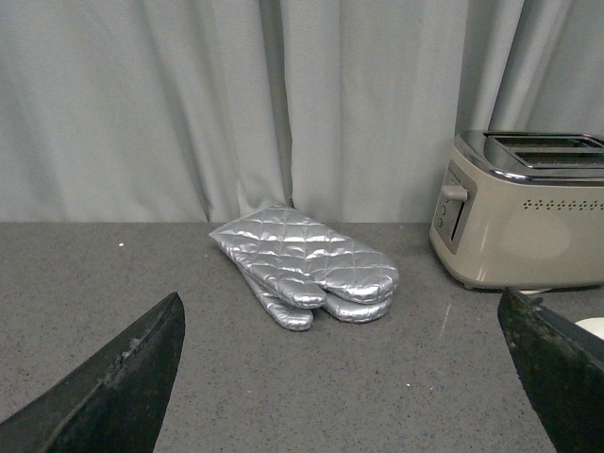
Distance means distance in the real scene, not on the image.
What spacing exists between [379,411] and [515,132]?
45.6cm

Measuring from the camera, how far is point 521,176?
430 mm

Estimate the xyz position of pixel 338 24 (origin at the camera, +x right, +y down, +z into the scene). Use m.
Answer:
(0.049, -0.277, 0.498)

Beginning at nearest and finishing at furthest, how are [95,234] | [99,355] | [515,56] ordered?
[99,355]
[515,56]
[95,234]

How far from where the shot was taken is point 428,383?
406mm

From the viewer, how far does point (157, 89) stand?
0.55 m

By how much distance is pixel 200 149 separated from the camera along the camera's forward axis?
2.030 ft

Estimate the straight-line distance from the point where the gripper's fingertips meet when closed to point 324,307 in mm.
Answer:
395

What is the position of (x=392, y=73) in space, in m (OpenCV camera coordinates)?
(0.134, -0.236, 0.557)

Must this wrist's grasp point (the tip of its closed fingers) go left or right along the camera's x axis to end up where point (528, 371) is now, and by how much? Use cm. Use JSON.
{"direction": "right", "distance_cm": 4.3}

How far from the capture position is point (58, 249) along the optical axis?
59.5 cm

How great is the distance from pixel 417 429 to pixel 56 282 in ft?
1.66

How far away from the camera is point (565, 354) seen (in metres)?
0.08

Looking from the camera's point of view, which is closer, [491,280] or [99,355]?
[99,355]

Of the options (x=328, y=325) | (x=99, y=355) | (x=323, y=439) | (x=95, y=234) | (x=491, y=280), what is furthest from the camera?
(x=95, y=234)

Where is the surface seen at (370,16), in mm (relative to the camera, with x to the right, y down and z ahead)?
(95, -298, 517)

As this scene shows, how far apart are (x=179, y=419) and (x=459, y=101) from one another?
0.58 m

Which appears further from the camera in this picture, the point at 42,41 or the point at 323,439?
the point at 42,41

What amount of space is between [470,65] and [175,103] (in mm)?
448

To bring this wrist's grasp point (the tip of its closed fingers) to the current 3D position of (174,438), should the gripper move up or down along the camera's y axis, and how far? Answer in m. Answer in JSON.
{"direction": "down", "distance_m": 0.174}

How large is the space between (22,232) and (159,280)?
0.968 feet

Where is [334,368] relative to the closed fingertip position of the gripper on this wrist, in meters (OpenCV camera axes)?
(0.027, 0.134, 0.318)

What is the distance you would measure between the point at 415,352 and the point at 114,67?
1.819 ft

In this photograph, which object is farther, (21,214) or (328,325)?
(21,214)

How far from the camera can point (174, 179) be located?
24.75 inches

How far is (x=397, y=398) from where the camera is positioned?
1.277ft

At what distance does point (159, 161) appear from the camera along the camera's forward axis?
0.61 metres
